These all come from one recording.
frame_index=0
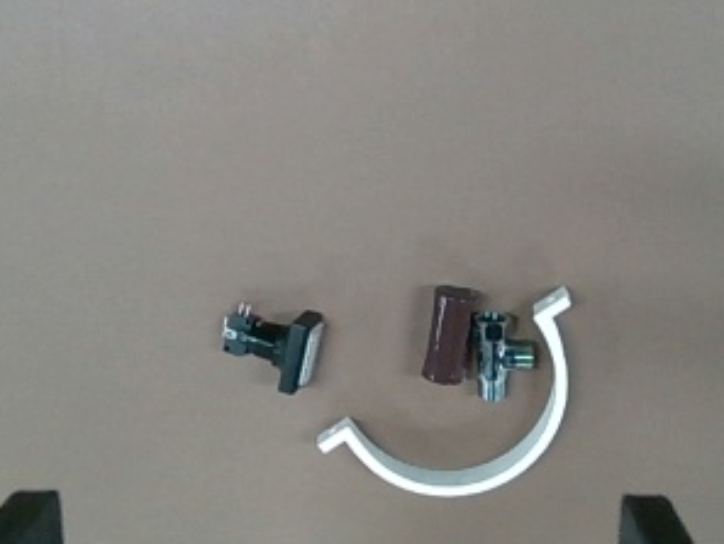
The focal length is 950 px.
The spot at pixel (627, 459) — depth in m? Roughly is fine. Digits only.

0.66

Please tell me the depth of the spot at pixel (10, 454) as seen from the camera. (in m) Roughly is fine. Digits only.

0.70

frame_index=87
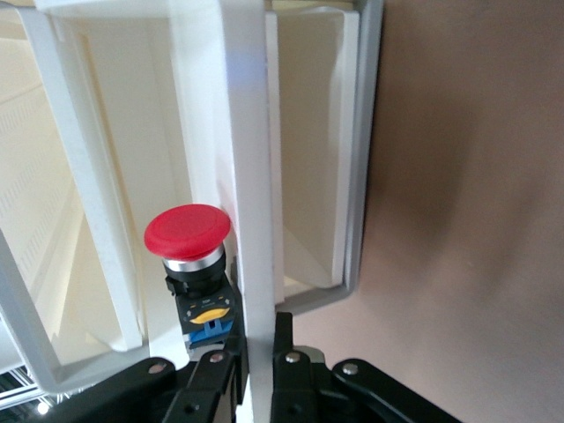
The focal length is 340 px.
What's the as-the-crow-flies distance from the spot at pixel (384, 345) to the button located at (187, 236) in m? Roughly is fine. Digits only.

0.25

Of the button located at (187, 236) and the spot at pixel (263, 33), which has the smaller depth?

spot at pixel (263, 33)

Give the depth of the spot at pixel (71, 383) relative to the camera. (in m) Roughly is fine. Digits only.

0.26

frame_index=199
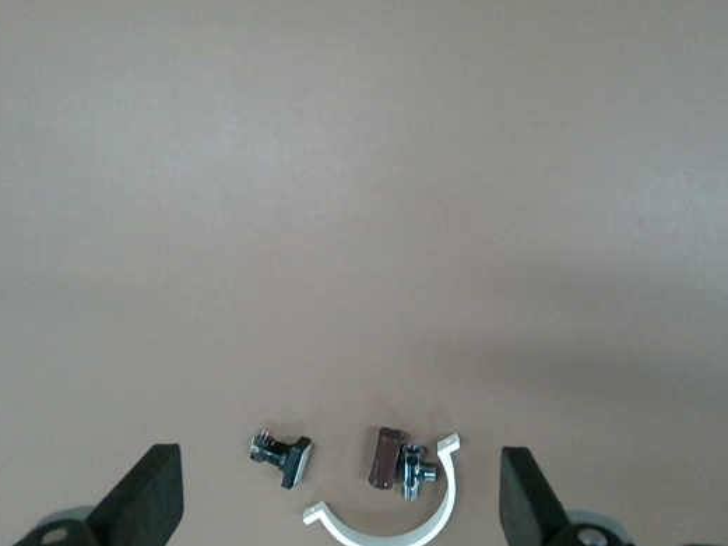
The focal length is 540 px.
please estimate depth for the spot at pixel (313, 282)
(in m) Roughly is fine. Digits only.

0.60

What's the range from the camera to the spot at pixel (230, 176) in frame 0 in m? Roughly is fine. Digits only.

0.64

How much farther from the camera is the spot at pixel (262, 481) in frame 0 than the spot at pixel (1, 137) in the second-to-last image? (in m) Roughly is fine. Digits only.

0.40

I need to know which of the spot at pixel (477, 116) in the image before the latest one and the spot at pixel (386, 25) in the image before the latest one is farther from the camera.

spot at pixel (386, 25) in the image before the latest one

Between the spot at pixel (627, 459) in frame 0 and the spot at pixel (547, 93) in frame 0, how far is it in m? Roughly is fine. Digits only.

0.26

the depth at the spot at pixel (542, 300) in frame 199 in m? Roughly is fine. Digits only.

0.58

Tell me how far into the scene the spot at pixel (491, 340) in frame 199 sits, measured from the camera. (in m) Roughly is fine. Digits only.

0.59

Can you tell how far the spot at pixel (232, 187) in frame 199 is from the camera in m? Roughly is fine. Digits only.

0.59

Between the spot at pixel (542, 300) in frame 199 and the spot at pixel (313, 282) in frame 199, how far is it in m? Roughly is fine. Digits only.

0.25

